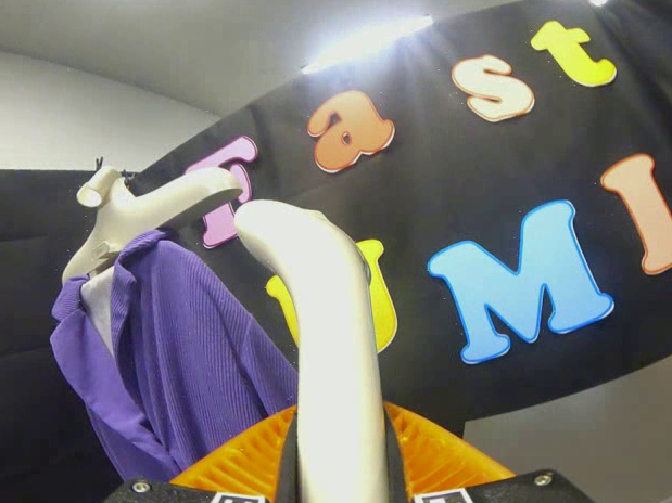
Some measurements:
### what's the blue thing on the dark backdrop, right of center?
It's a big cutout of the letter M.

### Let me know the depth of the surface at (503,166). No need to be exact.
72 centimetres

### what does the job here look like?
Tending to a hanging garment

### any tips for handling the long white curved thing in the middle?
Keep a firm grip on it and move it slowly so its rounded tip doesn't knock into anything nearby.

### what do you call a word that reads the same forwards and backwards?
A palindrome

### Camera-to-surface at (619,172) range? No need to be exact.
59 centimetres

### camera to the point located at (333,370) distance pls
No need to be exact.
12 centimetres

